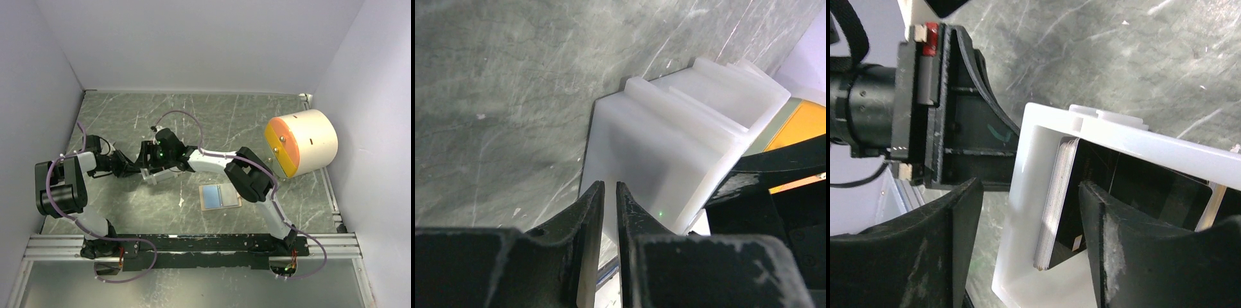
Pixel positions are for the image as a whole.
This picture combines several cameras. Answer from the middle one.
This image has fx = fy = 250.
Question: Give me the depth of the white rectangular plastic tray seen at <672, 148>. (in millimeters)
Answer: It's about 122 mm away.

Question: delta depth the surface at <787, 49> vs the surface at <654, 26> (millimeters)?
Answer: by 478 mm

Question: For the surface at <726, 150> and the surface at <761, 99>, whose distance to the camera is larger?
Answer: The surface at <761, 99> sits farther back.

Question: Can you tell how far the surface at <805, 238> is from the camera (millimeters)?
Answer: I'd say 155 mm.

